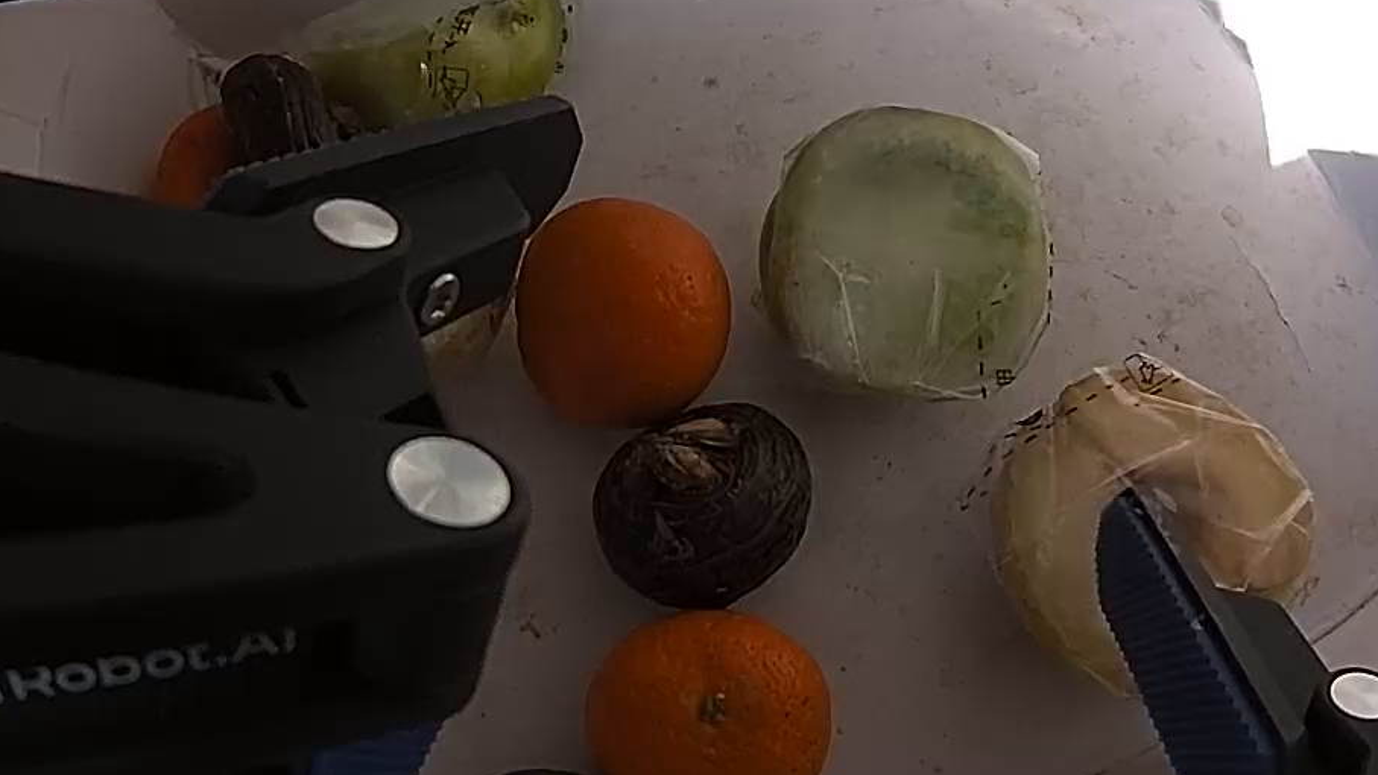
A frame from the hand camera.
If the glossy round orange near <202, 149> were shoved to the left across the picture, would it head toward the middle or the edge?
Answer:
the edge
If the wrist camera were rolled a full turn about its viewing axis before the shot, which side of the round dark fruit near <701, 506> would the glossy round orange near <202, 149> appear on, right or left?
Answer:
left
